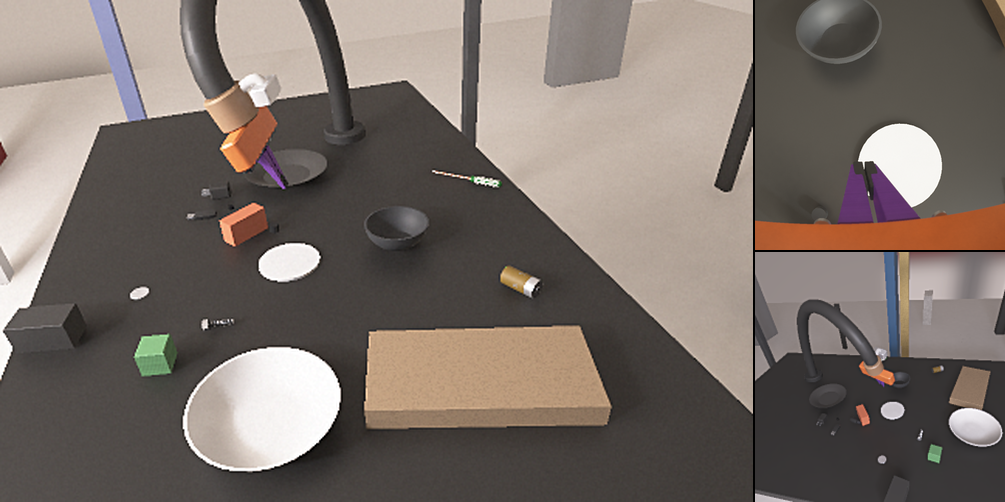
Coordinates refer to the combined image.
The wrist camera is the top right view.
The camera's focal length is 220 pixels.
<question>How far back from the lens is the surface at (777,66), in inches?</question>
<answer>Roughly 9.8 inches</answer>
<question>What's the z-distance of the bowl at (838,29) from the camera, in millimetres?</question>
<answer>Roughly 258 millimetres</answer>
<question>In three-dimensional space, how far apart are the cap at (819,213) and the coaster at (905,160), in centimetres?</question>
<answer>Roughly 10.6 centimetres</answer>
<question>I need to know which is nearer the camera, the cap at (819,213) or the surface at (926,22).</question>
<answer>The cap at (819,213)</answer>
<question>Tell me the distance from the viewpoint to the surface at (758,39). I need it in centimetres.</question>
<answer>Roughly 25.5 centimetres</answer>
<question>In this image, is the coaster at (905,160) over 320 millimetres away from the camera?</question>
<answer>No</answer>
